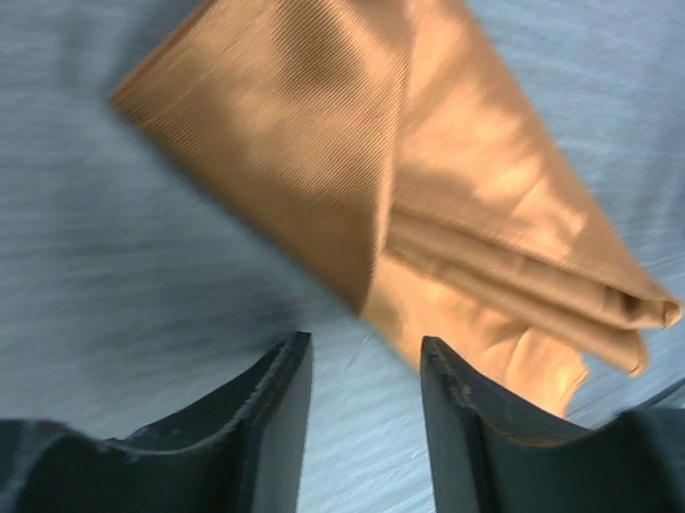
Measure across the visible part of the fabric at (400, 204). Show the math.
True size ≈ 8.8 cm
Endpoints: (329, 288), (511, 76)
Apparent size = √((511 - 329)² + (288 - 76)²) = 279 px
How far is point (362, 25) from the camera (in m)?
0.09
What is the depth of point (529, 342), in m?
0.23
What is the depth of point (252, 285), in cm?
13.6
